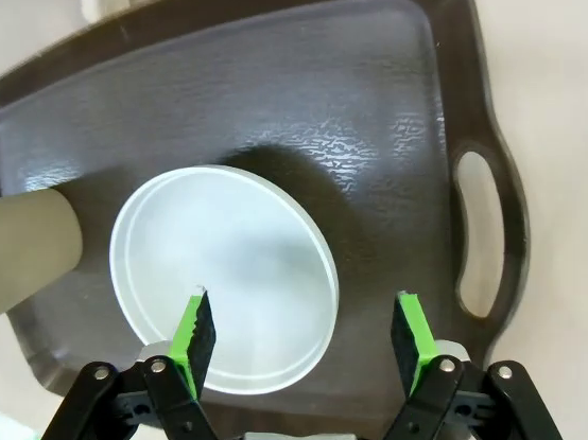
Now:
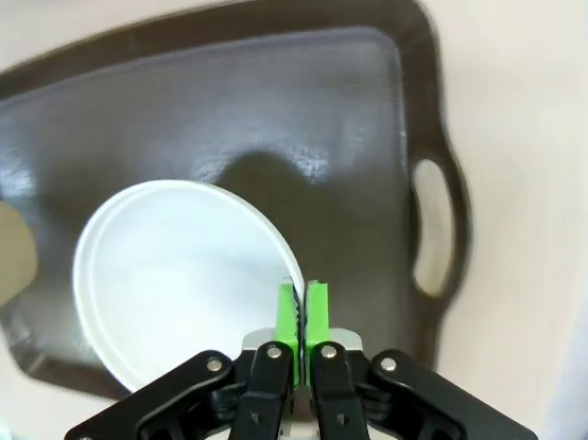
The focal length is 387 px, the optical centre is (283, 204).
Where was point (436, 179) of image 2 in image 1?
[484, 175]
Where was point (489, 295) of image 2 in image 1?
[544, 310]
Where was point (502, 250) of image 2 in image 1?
[560, 258]
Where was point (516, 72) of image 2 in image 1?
[570, 42]
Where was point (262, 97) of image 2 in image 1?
[272, 82]
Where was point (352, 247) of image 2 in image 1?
[385, 257]
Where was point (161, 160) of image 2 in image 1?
[166, 161]
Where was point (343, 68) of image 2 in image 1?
[364, 43]
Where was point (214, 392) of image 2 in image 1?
on the gripper
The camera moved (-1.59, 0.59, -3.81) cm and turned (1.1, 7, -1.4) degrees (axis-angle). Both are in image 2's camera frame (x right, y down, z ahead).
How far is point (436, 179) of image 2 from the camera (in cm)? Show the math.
Same point in image 1: (484, 175)
Lens distortion: too large to triangulate
Depth ~ 22.8 cm
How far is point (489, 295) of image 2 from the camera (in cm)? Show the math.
Same point in image 1: (544, 310)
Lens distortion: too large to triangulate
Depth ~ 23.6 cm
